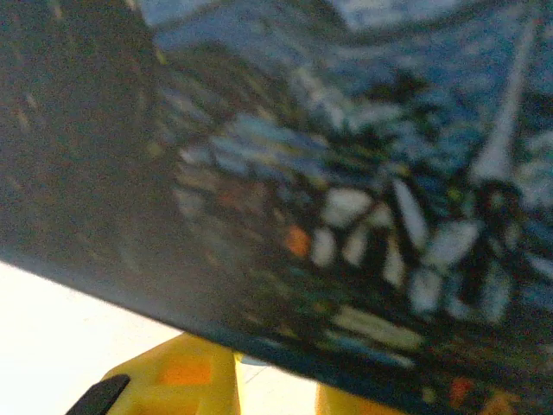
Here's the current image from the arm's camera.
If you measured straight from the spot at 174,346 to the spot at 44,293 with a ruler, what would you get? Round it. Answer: 27 centimetres
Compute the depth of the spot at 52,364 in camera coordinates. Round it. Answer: 34 centimetres
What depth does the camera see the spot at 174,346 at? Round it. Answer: 7 centimetres
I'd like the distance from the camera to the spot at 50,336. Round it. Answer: 32 centimetres
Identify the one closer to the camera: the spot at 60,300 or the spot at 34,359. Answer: the spot at 60,300
